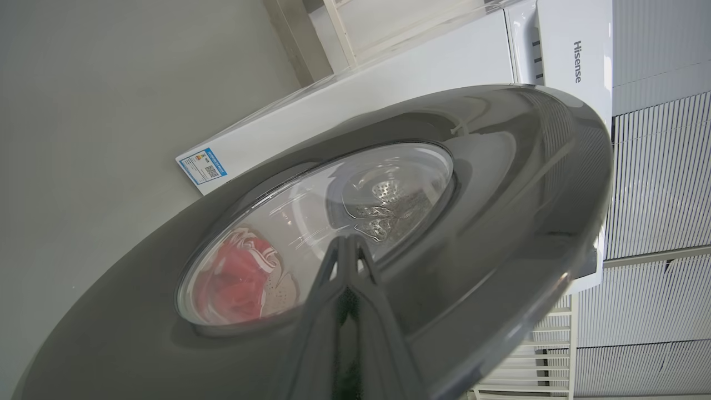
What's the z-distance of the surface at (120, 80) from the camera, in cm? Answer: 50.2 cm.
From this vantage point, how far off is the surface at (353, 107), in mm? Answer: 418 mm.
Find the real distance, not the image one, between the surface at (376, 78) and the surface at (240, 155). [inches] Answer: 11.5 in.
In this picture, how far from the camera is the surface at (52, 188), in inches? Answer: 15.5 in.
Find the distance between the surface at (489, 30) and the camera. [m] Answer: 0.331 m.
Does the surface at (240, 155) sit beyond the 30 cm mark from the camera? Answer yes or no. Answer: Yes.
